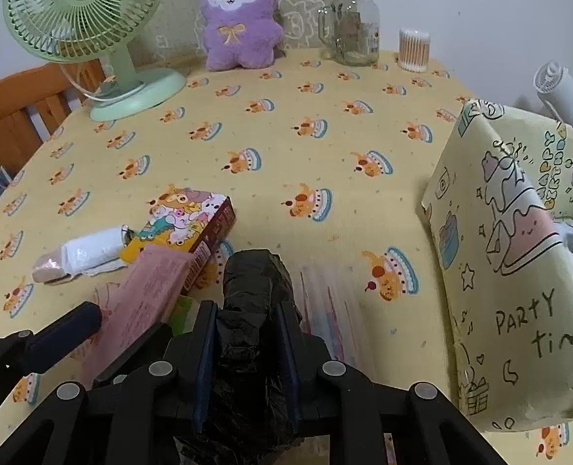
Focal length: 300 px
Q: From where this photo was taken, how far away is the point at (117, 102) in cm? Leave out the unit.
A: 37.7
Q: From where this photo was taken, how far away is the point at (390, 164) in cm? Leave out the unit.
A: 26.0
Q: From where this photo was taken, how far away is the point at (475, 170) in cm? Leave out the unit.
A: 12.8
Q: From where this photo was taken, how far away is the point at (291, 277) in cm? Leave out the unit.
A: 18.9
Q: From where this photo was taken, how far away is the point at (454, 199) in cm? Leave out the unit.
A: 15.5
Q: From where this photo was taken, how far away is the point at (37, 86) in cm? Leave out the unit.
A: 49.2
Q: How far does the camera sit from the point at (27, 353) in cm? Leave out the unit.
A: 8.9
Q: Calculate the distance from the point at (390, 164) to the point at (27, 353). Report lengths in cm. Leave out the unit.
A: 29.3
